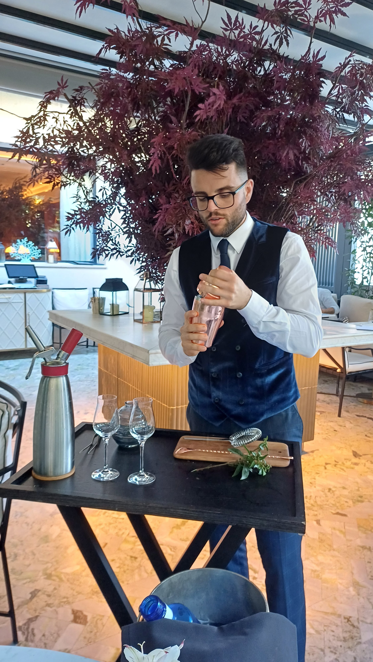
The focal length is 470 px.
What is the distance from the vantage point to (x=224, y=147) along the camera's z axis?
1.36 m

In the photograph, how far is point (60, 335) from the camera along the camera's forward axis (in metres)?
6.13

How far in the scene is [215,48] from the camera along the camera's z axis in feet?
7.39

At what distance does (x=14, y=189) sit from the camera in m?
7.22

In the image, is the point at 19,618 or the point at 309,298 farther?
the point at 19,618

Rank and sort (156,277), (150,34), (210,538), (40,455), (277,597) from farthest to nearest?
(156,277) > (150,34) > (210,538) > (277,597) > (40,455)

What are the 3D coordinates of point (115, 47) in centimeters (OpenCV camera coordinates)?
(-33, -132, 220)

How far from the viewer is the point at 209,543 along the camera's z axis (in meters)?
1.70

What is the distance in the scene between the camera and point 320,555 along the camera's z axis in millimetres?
2305

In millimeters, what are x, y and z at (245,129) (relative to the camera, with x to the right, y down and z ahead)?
(297, -1017, 2377)

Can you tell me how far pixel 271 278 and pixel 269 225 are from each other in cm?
20

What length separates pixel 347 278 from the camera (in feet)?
23.0

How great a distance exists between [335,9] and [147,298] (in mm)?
1842

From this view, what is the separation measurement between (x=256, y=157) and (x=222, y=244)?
3.70ft

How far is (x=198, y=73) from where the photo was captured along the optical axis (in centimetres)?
218

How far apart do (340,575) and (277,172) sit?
197 centimetres

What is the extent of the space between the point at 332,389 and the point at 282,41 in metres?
3.85

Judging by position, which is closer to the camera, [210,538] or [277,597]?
[277,597]

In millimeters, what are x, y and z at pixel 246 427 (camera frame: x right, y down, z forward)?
(190, 305, 1490)

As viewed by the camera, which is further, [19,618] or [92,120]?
[92,120]

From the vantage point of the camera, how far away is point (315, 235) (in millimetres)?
2617

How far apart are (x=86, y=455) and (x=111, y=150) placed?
156 centimetres

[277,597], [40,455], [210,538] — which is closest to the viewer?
[40,455]
